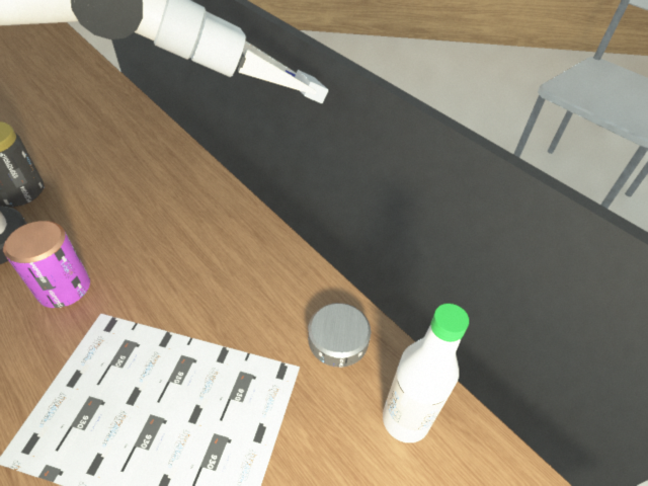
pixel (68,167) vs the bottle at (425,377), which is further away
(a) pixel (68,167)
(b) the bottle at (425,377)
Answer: (a) pixel (68,167)
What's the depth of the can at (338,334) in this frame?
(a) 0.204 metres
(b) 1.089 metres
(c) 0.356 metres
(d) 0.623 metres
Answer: (d) 0.623 metres
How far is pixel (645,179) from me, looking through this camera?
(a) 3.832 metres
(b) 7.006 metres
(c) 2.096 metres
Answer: (c) 2.096 metres
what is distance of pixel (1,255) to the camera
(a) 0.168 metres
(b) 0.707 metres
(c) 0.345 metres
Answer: (b) 0.707 metres
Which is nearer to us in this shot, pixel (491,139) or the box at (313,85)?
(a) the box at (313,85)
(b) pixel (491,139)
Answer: (a) the box at (313,85)
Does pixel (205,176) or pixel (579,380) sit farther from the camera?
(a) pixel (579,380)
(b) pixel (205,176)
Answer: (b) pixel (205,176)
